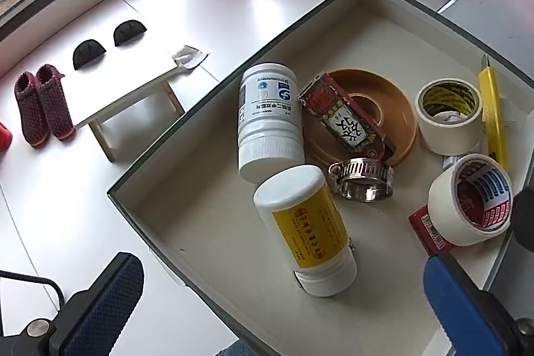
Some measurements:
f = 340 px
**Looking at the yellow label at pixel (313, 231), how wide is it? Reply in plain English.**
About 28 millimetres, judging by the image.

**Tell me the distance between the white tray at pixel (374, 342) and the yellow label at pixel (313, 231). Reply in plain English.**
Estimated: 90 millimetres.

